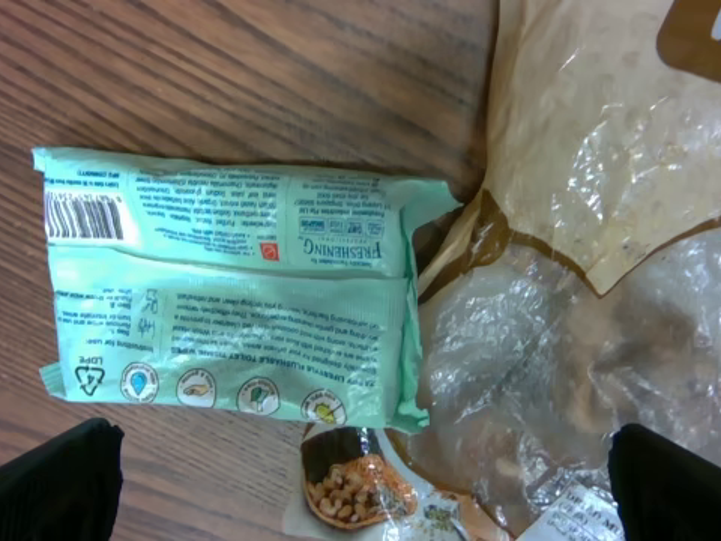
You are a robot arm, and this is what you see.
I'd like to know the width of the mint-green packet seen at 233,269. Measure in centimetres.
About 6.8 centimeters, judging by the image.
